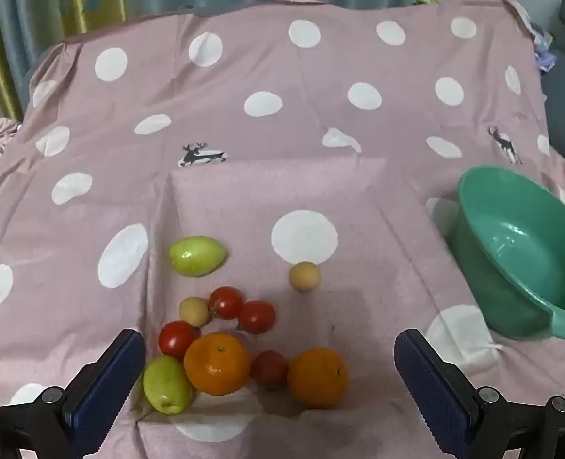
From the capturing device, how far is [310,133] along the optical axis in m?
0.446

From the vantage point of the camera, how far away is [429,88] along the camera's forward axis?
528 millimetres

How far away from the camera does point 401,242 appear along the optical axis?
0.918 feet

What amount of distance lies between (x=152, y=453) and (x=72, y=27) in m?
1.068

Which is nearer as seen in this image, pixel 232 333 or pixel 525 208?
pixel 232 333

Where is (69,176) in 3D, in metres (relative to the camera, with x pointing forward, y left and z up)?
(0.368, 0.325, 0.087)

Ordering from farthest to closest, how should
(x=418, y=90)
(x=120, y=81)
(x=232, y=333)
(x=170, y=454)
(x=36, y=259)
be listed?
(x=418, y=90)
(x=120, y=81)
(x=36, y=259)
(x=232, y=333)
(x=170, y=454)

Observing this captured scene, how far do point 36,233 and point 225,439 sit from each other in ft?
1.121

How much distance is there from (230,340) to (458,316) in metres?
0.183

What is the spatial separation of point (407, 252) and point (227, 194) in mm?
201

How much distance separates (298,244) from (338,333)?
0.332 ft

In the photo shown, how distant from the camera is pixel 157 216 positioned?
28.2 cm

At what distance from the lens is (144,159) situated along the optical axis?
39.9cm

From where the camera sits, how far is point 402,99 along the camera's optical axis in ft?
1.742

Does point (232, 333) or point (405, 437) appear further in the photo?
point (232, 333)

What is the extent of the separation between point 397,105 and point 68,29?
3.231 ft

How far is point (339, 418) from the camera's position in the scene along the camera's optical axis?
0.518ft

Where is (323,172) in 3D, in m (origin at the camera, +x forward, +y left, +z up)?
(0.349, -0.049, 0.068)

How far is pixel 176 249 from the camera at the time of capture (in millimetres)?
252

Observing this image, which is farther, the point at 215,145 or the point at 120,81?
the point at 120,81

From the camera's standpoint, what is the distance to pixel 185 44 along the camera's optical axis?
468mm

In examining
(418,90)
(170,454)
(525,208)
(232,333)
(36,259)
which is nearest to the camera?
(170,454)

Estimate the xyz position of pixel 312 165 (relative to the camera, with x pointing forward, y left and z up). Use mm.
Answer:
(350, -35, 77)
